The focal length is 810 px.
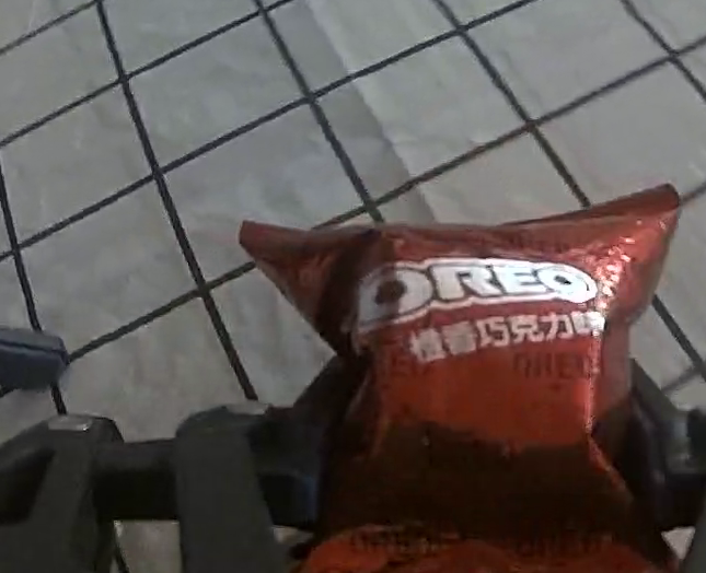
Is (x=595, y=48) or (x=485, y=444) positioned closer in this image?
(x=485, y=444)

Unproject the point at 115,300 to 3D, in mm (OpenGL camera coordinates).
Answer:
(-63, -5, -211)

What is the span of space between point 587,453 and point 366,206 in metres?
0.121

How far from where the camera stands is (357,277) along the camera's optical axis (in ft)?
0.391

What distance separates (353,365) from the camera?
0.117 m

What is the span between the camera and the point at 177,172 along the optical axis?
223 mm

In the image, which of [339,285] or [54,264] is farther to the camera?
[54,264]

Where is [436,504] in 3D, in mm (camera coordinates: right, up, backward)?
(10, -29, -104)

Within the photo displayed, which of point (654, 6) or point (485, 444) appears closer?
point (485, 444)

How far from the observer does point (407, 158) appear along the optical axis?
21.2cm

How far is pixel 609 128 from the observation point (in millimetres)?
206

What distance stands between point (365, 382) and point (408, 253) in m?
0.019

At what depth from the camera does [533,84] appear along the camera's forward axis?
0.704ft

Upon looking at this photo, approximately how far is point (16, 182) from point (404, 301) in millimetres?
165

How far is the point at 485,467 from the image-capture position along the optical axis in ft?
0.333

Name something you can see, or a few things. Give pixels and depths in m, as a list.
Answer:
- Oreo bag (483, 382): 0.103 m

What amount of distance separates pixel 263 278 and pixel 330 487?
106 millimetres

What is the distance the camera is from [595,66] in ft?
0.700
